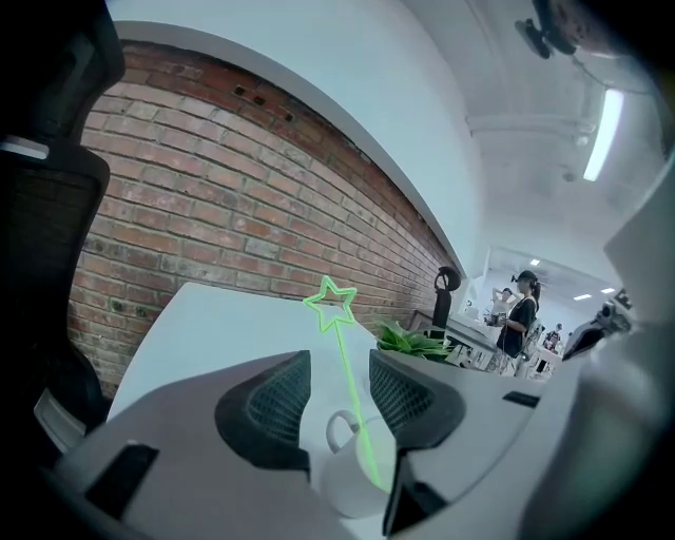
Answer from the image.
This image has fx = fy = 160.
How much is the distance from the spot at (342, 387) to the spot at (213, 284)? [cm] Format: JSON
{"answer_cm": 48.6}

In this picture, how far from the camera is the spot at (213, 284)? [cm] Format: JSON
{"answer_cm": 43.9}

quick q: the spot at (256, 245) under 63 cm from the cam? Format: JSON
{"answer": true}

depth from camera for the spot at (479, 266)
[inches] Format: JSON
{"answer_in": 84.8}

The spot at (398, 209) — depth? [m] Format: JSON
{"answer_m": 0.888}

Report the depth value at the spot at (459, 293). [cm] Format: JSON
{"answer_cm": 234.0}

